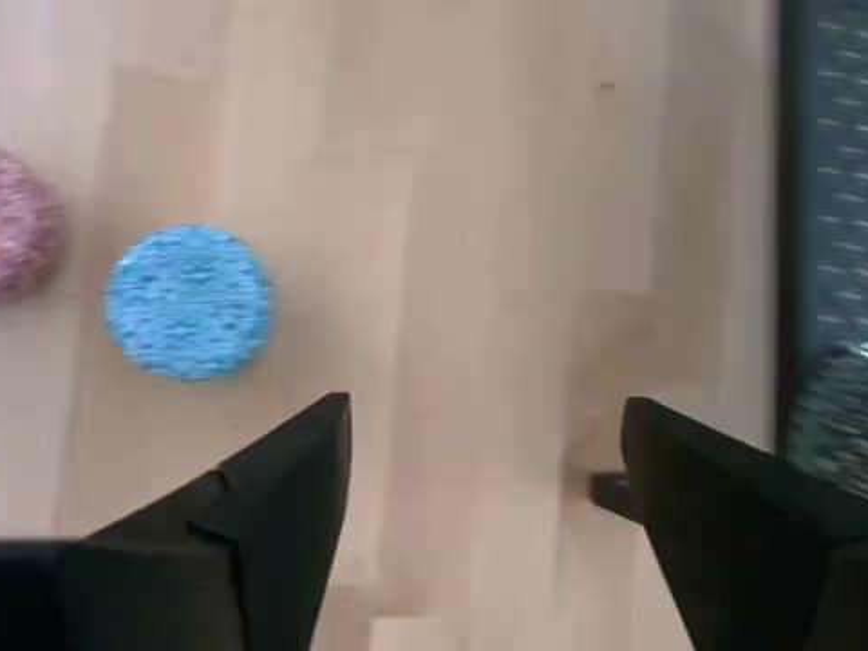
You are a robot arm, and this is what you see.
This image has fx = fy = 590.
The width across the blue holder located at (190, 301) works out to 61 millimeters.
The blue holder located at (190, 301) sits 227 millimeters from the camera.
